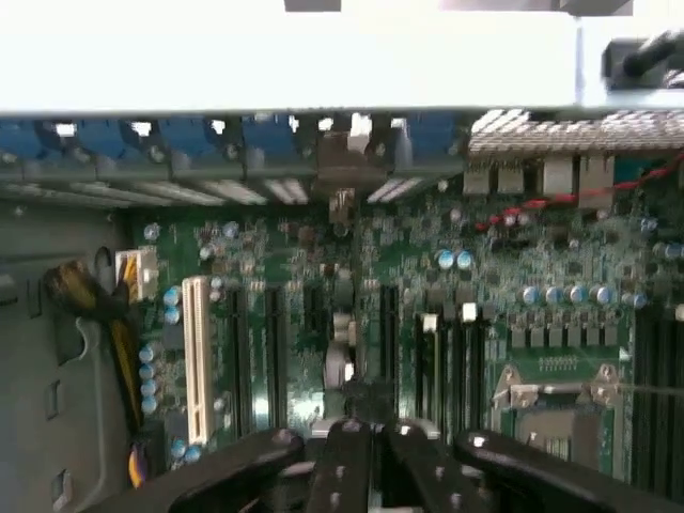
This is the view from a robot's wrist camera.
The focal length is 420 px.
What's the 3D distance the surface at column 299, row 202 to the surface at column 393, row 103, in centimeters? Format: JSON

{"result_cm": 14.4}

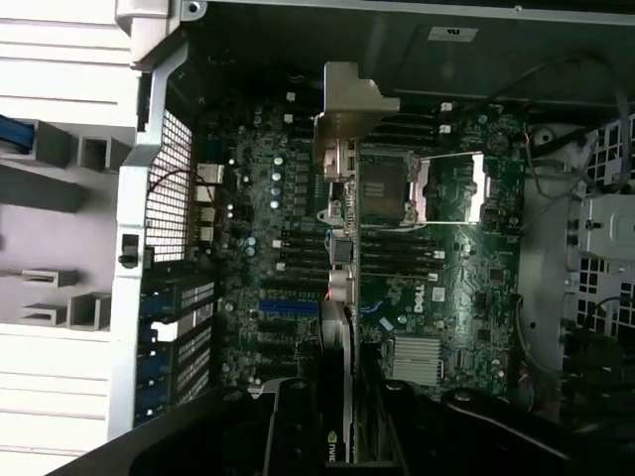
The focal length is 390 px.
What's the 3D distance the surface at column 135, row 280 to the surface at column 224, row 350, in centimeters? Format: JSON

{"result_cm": 17.1}

